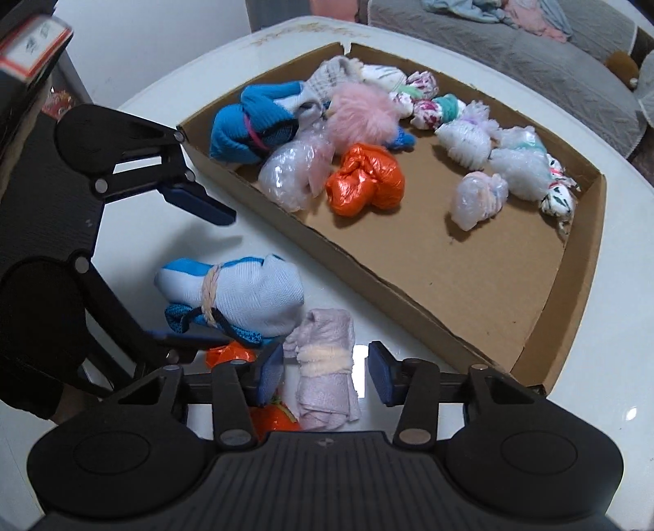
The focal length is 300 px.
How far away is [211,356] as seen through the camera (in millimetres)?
152

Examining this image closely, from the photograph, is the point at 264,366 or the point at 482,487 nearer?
the point at 482,487

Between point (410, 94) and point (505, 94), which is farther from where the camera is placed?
point (505, 94)

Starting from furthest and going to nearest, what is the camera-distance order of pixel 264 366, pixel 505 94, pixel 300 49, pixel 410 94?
pixel 300 49 > pixel 505 94 > pixel 410 94 > pixel 264 366

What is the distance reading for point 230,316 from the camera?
151 mm

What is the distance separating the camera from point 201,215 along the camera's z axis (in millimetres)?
177

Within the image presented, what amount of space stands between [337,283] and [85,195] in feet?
0.501

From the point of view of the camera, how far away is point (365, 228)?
0.689 ft

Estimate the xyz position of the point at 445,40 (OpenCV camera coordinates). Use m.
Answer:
(0.422, -0.858, 0.769)

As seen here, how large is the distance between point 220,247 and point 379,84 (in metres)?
0.223

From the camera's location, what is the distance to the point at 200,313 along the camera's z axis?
158 mm

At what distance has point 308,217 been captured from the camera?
0.709 feet

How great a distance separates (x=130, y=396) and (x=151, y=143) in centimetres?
13.5

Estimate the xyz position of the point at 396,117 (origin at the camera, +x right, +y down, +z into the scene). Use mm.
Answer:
(54, -128, 210)

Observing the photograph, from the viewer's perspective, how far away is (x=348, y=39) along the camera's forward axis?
1.258 feet

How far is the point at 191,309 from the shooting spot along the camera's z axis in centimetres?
15.9

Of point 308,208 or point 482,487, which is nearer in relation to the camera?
point 482,487

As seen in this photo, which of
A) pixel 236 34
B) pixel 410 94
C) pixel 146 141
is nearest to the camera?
pixel 146 141

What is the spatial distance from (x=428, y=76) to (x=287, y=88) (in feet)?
0.482

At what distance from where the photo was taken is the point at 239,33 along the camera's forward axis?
100.7cm

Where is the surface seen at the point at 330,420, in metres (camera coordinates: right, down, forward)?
(0.002, 0.072, 0.144)

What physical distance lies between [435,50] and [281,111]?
1.220 ft

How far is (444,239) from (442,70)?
0.993 ft
